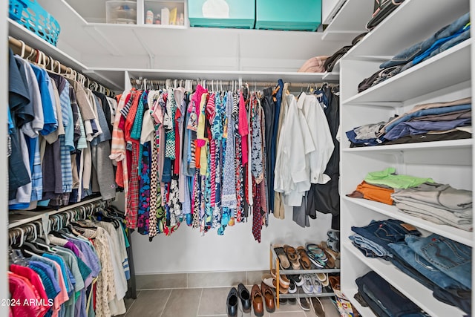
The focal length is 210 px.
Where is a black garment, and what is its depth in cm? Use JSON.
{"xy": [332, 170], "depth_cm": 126.0}
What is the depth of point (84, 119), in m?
1.061
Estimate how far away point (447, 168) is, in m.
0.968
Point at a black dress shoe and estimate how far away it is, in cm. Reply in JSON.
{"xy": [244, 298], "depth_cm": 137.8}
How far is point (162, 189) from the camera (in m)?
1.204
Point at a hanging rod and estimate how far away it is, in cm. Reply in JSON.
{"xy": [223, 82], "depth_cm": 139.0}
